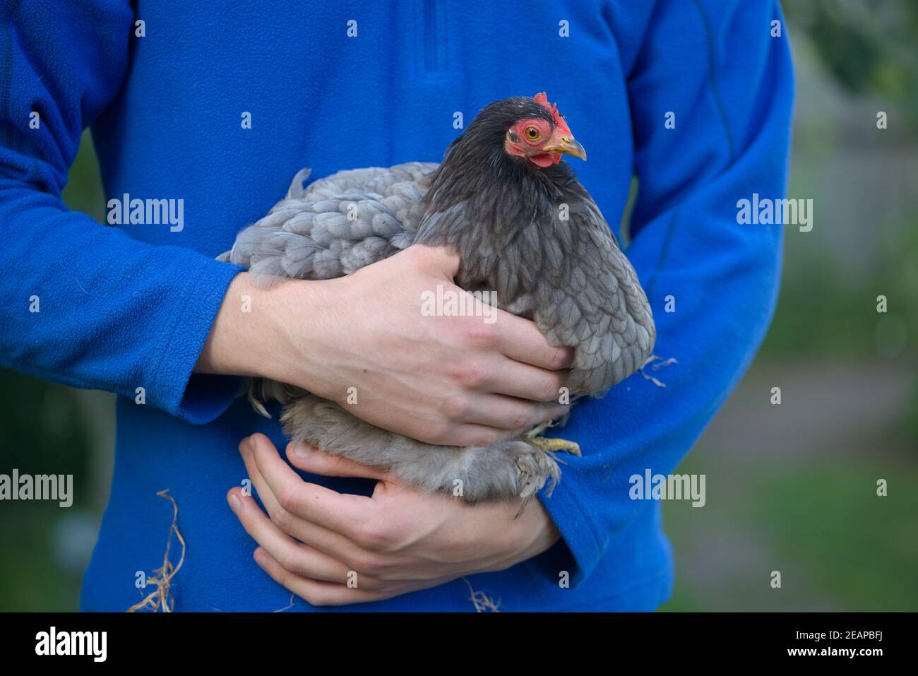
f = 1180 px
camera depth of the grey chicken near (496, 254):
66.5 centimeters.
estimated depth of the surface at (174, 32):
68.5 centimeters.
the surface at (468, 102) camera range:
71.9 centimeters.
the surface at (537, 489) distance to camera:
67.0 centimeters.
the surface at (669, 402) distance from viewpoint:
71.4 centimeters.
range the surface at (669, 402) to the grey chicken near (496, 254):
14.5 centimeters.
